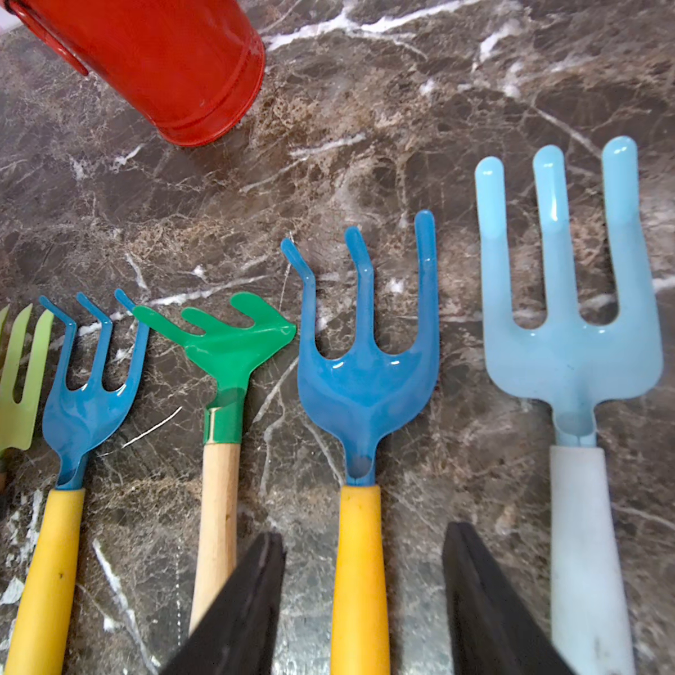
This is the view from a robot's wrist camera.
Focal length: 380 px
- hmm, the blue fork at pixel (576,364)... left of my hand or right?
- Right.
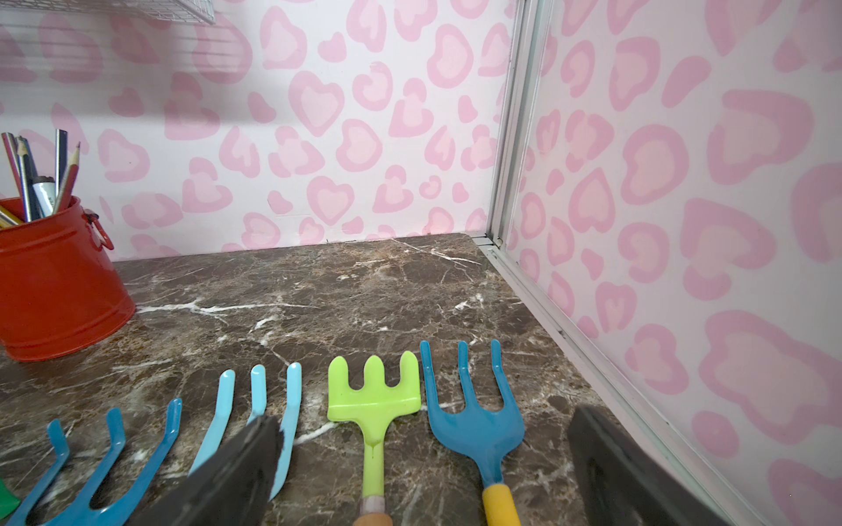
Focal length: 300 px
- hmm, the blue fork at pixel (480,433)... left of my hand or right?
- Right.
